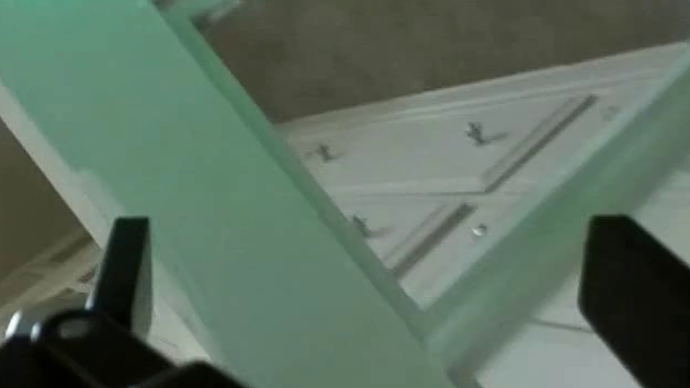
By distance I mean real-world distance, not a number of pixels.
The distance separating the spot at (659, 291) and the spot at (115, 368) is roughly 9 cm.
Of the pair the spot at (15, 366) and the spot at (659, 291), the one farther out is the spot at (659, 291).
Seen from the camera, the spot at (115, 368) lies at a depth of 10 cm.
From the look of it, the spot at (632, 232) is 16 cm from the camera.
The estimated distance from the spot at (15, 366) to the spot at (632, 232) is 11 cm.
